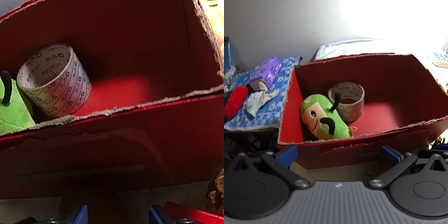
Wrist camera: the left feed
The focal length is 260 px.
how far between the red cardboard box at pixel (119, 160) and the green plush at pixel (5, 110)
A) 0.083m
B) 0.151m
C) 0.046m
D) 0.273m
B
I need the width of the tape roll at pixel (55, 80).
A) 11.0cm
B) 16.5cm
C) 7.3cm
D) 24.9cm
C
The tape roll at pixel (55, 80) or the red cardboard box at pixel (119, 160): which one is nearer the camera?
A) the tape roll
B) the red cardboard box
B
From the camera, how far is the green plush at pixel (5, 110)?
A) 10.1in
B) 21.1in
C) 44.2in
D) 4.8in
A
